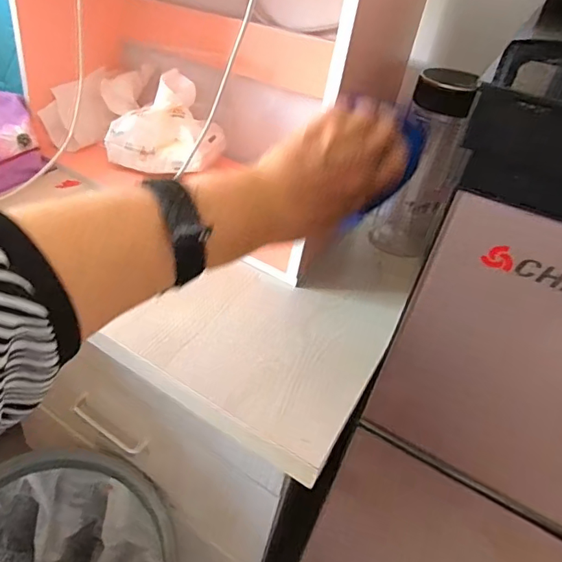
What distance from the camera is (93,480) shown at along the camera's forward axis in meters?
0.583

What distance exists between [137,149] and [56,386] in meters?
0.295

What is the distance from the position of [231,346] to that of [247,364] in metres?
0.023

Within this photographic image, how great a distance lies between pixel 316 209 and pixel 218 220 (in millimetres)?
76

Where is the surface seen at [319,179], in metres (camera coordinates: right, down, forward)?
(0.024, -0.067, 0.323)

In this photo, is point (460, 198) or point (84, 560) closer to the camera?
point (460, 198)

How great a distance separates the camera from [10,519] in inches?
22.20

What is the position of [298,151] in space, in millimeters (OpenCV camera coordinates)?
(11, -86, 322)

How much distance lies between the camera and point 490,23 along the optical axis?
1.515ft

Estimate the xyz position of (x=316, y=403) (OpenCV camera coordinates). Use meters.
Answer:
(0.025, 0.092, 0.383)

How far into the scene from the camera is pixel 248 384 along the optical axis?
0.387 m

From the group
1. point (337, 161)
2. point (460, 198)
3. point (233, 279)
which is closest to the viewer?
point (460, 198)

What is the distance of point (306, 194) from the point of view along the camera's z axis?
0.322 m

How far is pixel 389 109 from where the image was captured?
353 millimetres

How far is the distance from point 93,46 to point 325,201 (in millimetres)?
466

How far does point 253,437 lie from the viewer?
1.181ft

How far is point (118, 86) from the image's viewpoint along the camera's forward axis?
2.067 ft

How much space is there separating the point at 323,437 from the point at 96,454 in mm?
336

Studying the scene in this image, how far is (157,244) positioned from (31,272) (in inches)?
2.77

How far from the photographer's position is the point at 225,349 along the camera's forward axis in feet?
1.351

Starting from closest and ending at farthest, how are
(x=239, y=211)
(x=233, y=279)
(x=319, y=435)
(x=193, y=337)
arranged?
(x=239, y=211)
(x=319, y=435)
(x=193, y=337)
(x=233, y=279)

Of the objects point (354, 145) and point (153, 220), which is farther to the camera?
point (354, 145)

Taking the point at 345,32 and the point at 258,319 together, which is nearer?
the point at 345,32
